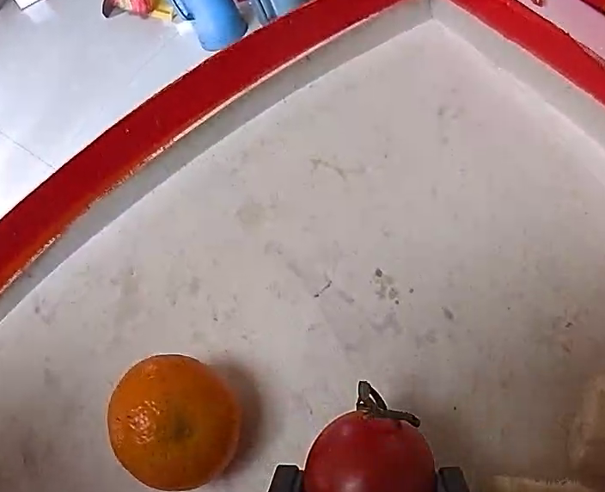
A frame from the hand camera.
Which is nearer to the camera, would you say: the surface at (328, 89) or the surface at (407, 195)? The surface at (407, 195).
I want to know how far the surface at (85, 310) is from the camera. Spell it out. Eighteen centimetres.
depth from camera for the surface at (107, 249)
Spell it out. Nineteen centimetres.
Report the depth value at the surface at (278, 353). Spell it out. Fifteen centimetres.
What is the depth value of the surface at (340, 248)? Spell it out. Sixteen centimetres.
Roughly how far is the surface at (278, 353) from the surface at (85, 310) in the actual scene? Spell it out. Eight centimetres.
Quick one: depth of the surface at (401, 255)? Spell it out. Sixteen centimetres.
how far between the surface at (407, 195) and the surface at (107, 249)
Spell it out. Eleven centimetres.
